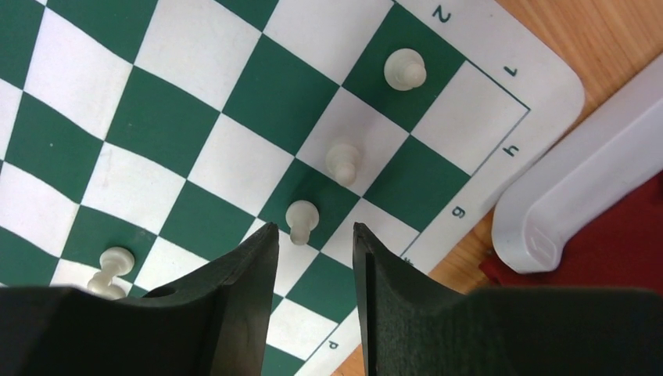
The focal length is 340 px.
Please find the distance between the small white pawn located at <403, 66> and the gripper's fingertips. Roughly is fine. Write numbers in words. Eight centimetres
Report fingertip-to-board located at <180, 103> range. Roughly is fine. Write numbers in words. Eight centimetres
